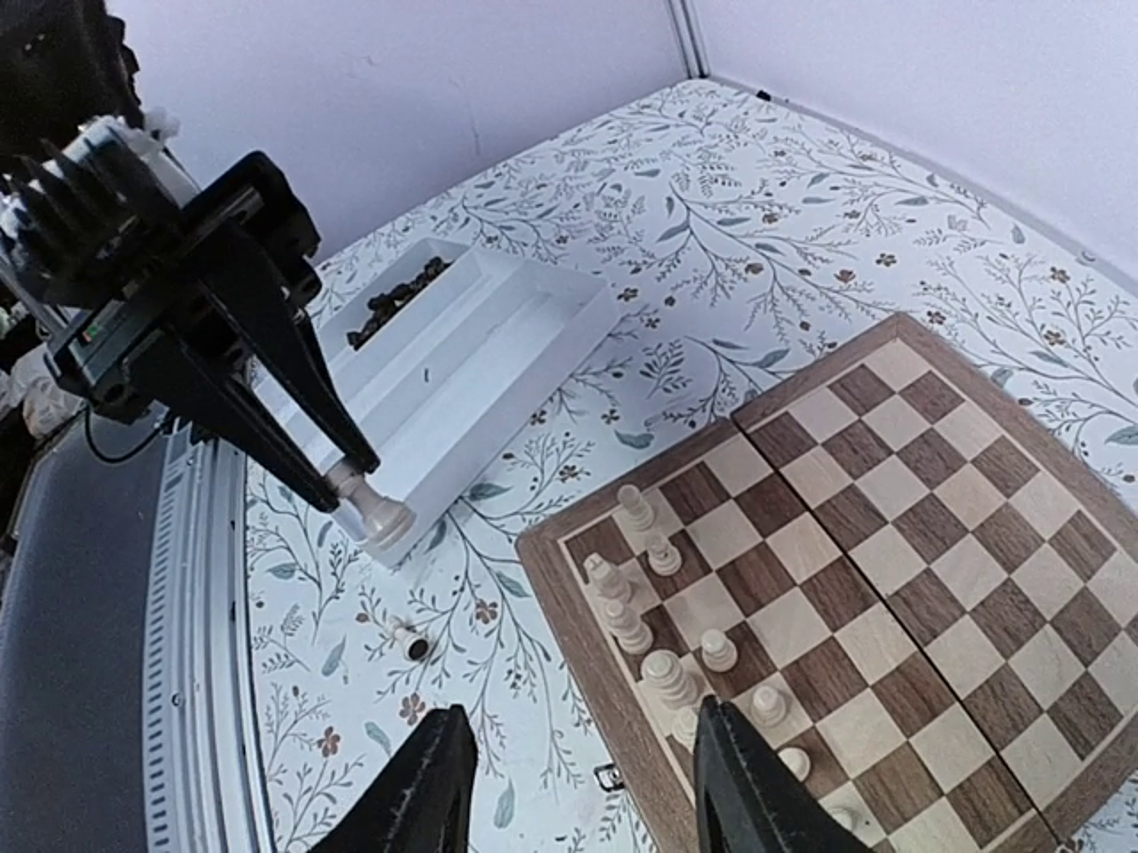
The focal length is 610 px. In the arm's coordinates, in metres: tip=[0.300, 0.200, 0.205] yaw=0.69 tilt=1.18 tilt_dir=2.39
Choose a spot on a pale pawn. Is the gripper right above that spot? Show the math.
Pale pawn: pixel (607, 578)
Spot straight below the gripper: (709, 809)
Offset right in the image ≈ -0.030 m
Offset up in the image ≈ 0.104 m
Image right, in the arm's axes = (cos(yaw), sin(yaw)) = (cos(0.69), sin(0.69)) = (0.771, 0.637)
Image up, in the arm's axes = (-sin(yaw), cos(yaw)) = (-0.637, 0.771)
Move = offset right × image right + offset up × image up = -0.030 × (0.771, 0.637) + 0.104 × (-0.637, 0.771) = (-0.089, 0.061) m
Goal = tip + move = (0.300, 0.200) + (-0.089, 0.061) = (0.211, 0.261) m
Distance to move = √((-0.089)² + 0.061²) = 0.108 m
Lined up (within 0.02 m)? 0.108 ≥ 0.02, so no
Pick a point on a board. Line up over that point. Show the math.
Board: pixel (911, 564)
Spot straight below the gripper: (709, 809)
Offset right in the image ≈ 0.113 m
Offset up in the image ≈ 0.093 m
Image right, in the arm's axes = (cos(yaw), sin(yaw)) = (cos(0.69), sin(0.69)) = (0.771, 0.637)
Image up, in the arm's axes = (-sin(yaw), cos(yaw)) = (-0.637, 0.771)
Move = offset right × image right + offset up × image up = 0.113 × (0.771, 0.637) + 0.093 × (-0.637, 0.771) = (0.028, 0.144) m
Goal = tip + move = (0.300, 0.200) + (0.028, 0.144) = (0.328, 0.344) m
Distance to move = √(0.028² + 0.144²) = 0.147 m
Lined up to begin with (within 0.02 m)? 0.147 ≥ 0.02, so no
